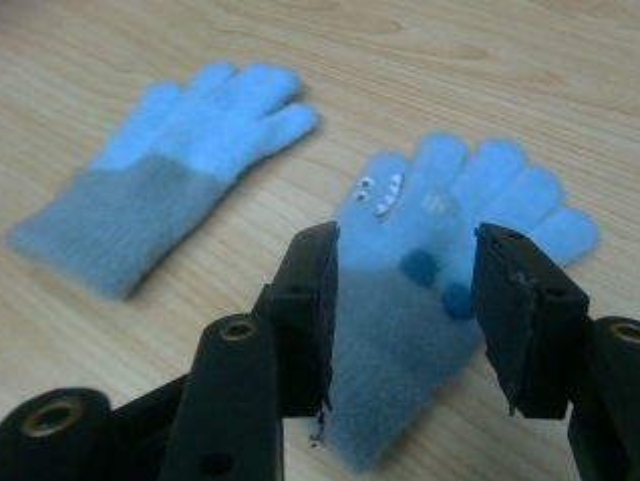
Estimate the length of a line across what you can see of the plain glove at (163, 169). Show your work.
Actual size ≈ 13.0 cm
Opposite edges: (55, 267), (278, 66)
Size in pixels = √((278 − 55)² + (267 − 66)²) = 300 px
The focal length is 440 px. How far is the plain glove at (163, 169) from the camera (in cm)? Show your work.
Distance from the camera = focal length × actual size / size in pixels = 440 × 13.0 / 300 = 19.1 cm
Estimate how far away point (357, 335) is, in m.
0.149
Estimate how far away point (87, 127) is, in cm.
21.5
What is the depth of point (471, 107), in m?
0.201
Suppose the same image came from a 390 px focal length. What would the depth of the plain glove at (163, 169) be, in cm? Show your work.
Distance from the camera = focal length × actual size / size in pixels = 390 × 13.0 / 300 = 16.9 cm
